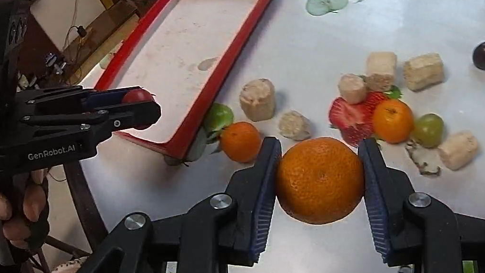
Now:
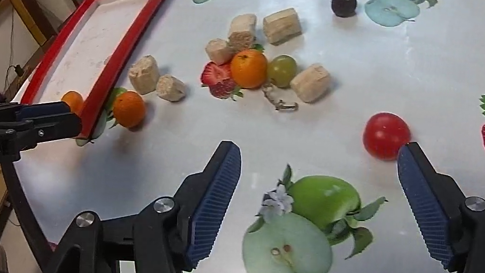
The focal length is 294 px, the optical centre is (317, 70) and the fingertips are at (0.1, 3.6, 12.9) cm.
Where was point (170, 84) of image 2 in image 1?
[299, 124]
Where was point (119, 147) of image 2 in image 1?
[222, 180]
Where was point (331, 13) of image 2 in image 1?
[471, 62]
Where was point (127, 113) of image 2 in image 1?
[241, 147]
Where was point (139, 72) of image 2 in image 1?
[255, 99]
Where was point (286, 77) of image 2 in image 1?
[433, 139]
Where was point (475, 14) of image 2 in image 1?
out of view
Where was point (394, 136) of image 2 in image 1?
out of view
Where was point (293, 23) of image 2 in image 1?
[437, 72]
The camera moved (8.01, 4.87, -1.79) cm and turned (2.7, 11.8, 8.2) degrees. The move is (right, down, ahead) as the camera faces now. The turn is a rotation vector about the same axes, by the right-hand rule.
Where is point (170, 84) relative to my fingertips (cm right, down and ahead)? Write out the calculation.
In image 1: (299, 124)
Lens distortion: too large to triangulate
Estimated depth: about 24.9 cm
Right of the camera: about -13.6 cm
Down from the camera: about 1.3 cm
From the fingertips = (right, down, depth) - fingertips = (-13.6, 1.3, 24.9) - (0.1, 3.6, 12.9) = (-13.7, -2.3, 12.0) cm
If I closed now, would that point be between the fingertips? no
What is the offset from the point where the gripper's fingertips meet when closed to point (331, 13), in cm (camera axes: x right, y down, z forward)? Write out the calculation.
In image 1: (471, 62)
Lens distortion: too large to triangulate
Estimated depth: about 31.7 cm
Right of the camera = (x - centre x) * depth / focal length = (331 - 317) * 31.7 / 294 = 1.5 cm
Down from the camera = (y - centre y) * depth / focal length = (13 - 70) * 31.7 / 294 = -6.1 cm
From the fingertips = (right, down, depth) - fingertips = (1.5, -6.1, 31.7) - (0.1, 3.6, 12.9) = (1.4, -9.7, 18.8) cm
If I closed now, would that point be between the fingertips? no
